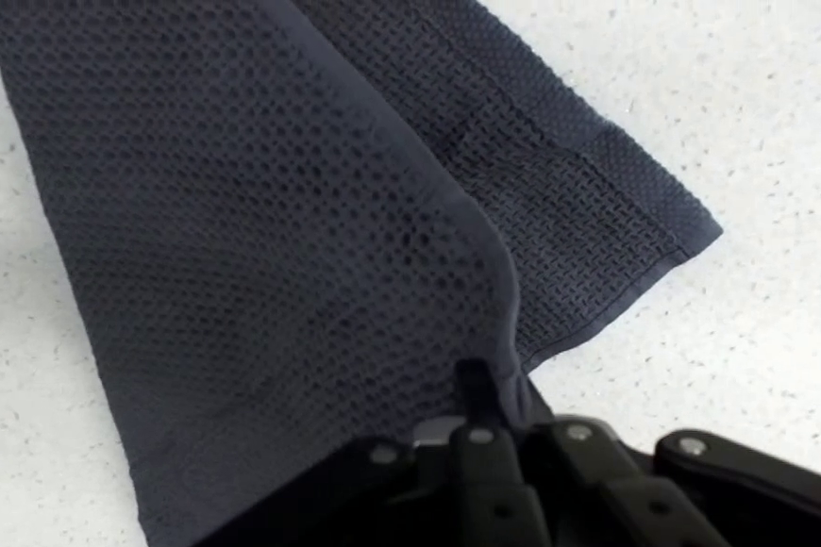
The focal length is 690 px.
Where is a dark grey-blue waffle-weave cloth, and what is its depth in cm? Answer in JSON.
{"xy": [352, 208], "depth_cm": 19.3}
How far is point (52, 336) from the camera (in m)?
0.32
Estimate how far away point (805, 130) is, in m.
0.27
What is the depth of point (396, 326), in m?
0.19
